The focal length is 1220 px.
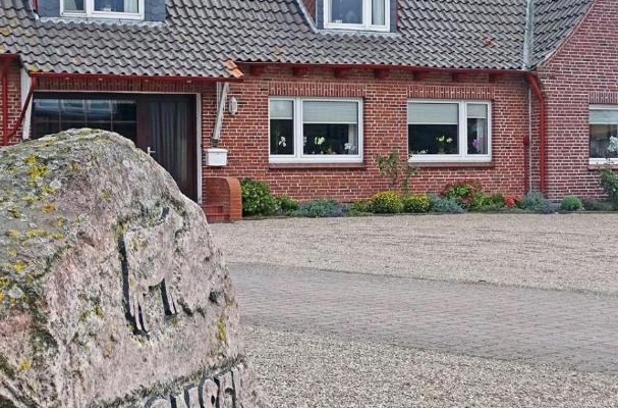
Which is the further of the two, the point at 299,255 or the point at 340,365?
the point at 299,255

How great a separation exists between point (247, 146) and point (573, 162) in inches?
299

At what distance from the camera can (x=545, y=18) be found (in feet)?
88.7

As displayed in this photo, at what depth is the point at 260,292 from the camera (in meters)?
11.9

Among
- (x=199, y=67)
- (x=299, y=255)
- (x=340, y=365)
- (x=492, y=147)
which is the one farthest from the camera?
(x=492, y=147)

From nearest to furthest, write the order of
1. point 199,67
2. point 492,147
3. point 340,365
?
point 340,365 → point 199,67 → point 492,147

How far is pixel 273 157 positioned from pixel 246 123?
0.88m

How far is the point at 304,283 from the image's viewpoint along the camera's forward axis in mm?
12699

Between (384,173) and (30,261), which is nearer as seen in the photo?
(30,261)

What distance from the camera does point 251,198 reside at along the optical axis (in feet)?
73.6

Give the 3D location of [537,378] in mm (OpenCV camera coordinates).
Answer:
(1396, 1070, 7580)

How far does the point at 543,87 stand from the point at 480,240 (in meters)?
8.69

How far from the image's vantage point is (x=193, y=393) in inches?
151

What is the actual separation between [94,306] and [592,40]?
24373mm

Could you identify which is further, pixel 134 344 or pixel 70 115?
pixel 70 115

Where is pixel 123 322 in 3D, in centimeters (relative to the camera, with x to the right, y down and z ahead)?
(-53, 34, 350)

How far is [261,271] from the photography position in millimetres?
13650

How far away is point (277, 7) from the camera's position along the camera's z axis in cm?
2439

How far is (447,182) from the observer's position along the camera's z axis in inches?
1005

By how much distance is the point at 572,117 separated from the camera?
86.8ft

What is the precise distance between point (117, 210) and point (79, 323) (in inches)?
17.1

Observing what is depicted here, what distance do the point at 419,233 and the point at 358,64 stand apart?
5501 millimetres

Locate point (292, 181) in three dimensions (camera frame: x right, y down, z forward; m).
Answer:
(-0.32, -0.45, 23.92)
